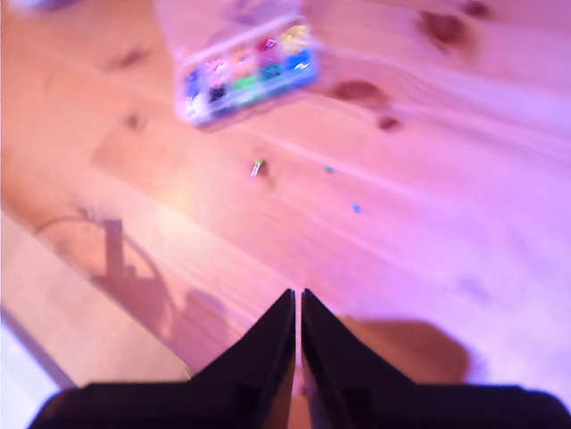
Input: Can you tell me which is farther away, the spot at pixel x=265, y=22 or the spot at pixel x=120, y=282? Reply in plain English.
Output: Comparing the spot at pixel x=265, y=22 with the spot at pixel x=120, y=282, the object at greater depth is the spot at pixel x=265, y=22.
Input: The spot at pixel x=373, y=92 is how far from the camera? A rough figure will do. Reply in plain English.
Output: Relative to the camera, the spot at pixel x=373, y=92 sits at a depth of 0.31 metres.
Input: Camera-to-spot at pixel x=4, y=335 range? A rough figure will do. Reply in plain English.
Output: Measured from the camera, the spot at pixel x=4, y=335 is 0.34 metres away.
Input: what is distance of the spot at pixel x=165, y=361 to the camera
A rough figure will do. Reply in plain English.
Output: The camera's distance to the spot at pixel x=165, y=361 comes out to 0.29 metres.
Input: i need the depth for the spot at pixel x=68, y=273
A rough figure will do. Reply in plain English.
Output: From the lens, the spot at pixel x=68, y=273 is about 0.35 metres away.
Input: Give me the range from the camera to the spot at pixel x=233, y=377. A rough figure will do. Reply in plain English.
Output: From where the picture was taken, the spot at pixel x=233, y=377 is about 0.08 metres away.
